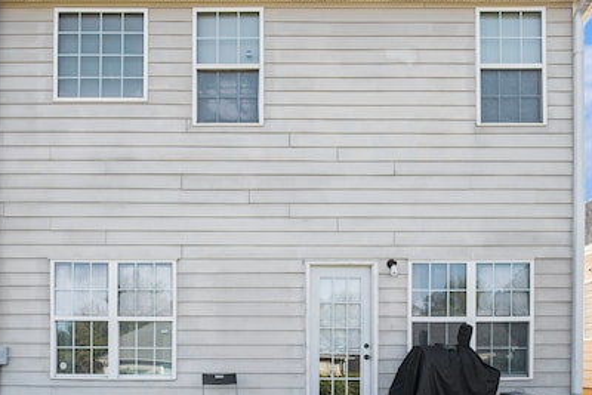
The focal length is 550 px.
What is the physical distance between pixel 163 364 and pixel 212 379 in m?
0.61

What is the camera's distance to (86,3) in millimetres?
6507

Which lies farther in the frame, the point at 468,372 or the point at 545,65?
the point at 545,65

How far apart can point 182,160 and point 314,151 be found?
5.10ft

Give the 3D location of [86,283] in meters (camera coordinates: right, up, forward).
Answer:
(-2.45, -1.00, 6.13)

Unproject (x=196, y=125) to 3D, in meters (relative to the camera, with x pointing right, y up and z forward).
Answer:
(-1.19, 0.85, 6.46)

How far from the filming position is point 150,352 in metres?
6.09

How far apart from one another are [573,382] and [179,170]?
5193 mm

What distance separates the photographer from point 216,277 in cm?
624

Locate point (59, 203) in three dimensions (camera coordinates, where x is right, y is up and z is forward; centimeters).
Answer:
(-277, -6, 620)

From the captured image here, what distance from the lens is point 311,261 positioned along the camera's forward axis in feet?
20.9

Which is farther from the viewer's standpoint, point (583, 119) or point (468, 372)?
point (583, 119)

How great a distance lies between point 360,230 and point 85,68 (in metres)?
3.80

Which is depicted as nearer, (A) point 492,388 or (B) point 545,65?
(A) point 492,388

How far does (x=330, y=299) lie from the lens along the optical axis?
6.46 metres

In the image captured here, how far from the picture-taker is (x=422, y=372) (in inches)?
226

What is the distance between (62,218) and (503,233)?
5.17 meters

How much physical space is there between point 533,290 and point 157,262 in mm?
4404

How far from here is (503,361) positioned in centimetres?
654

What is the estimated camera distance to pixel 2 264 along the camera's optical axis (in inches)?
238

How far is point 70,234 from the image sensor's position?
6153 millimetres
